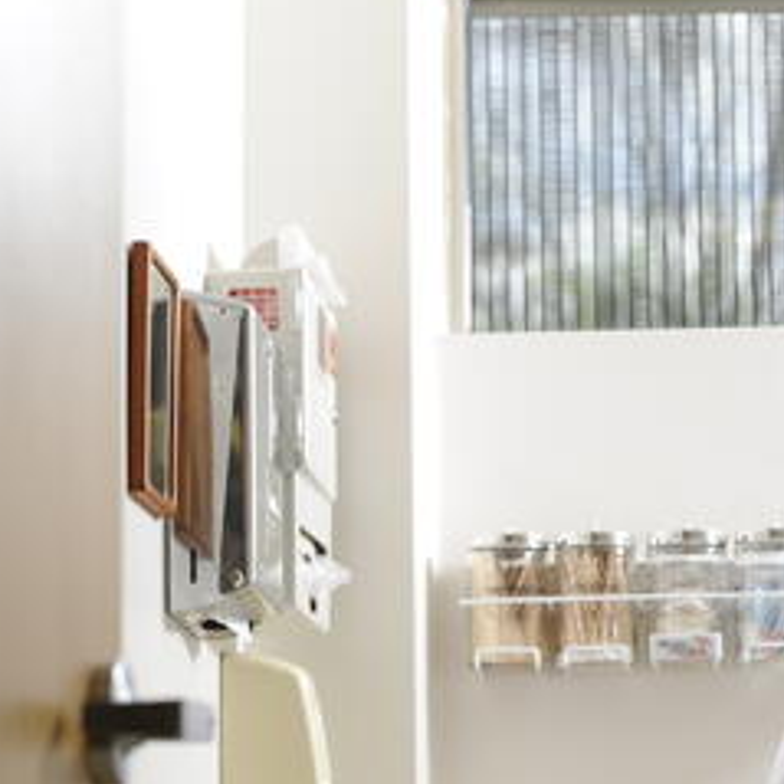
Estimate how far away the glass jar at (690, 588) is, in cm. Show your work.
Edge pixels: (690, 527), (690, 665)
True size: about 21.7 cm
Size in the image = 665 - 527 = 138 px
Focal length: about 2730 px
Distance = focal length * true size / size in the image = 2730 * 21.7 / 138 = 429.3 cm
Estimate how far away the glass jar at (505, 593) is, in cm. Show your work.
Edge pixels: (510, 533), (509, 668)
True size: about 21.4 cm
Size in the image = sqrt((510 - 509)^2 + (668 - 533)^2) = 135 px
Distance = focal length * true size / size in the image = 2730 * 21.4 / 135 = 432.8 cm
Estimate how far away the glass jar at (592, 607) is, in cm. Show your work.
Edge pixels: (596, 530), (596, 665)
True size: about 21.3 cm
Size in the image = 665 - 530 = 135 px
Distance = focal length * true size / size in the image = 2730 * 21.3 / 135 = 430.7 cm
